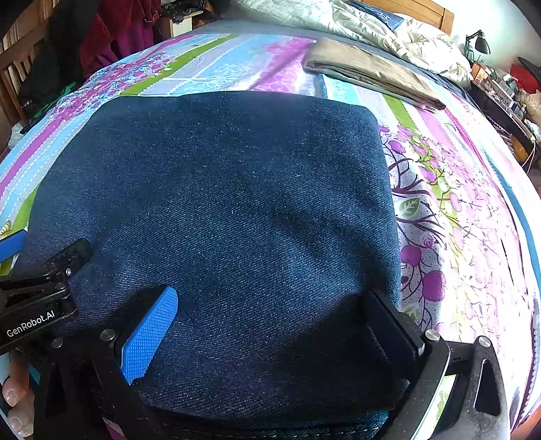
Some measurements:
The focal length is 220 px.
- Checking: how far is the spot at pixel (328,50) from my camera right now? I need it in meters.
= 0.407
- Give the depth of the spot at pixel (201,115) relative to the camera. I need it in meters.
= 0.178
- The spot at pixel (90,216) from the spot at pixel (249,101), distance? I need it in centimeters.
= 17.1
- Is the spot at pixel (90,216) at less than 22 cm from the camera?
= Yep
